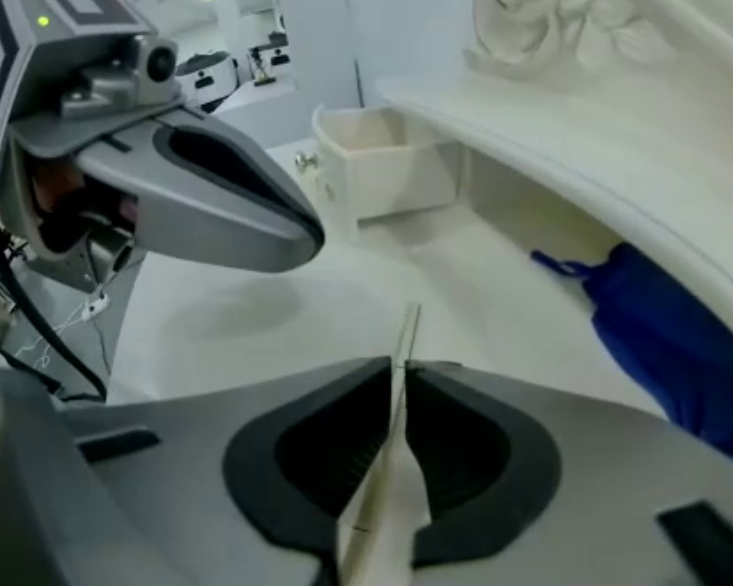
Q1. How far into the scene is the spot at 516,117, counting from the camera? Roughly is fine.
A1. 0.12m

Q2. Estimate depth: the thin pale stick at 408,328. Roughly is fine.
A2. 0.15m

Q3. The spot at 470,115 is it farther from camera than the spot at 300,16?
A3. no

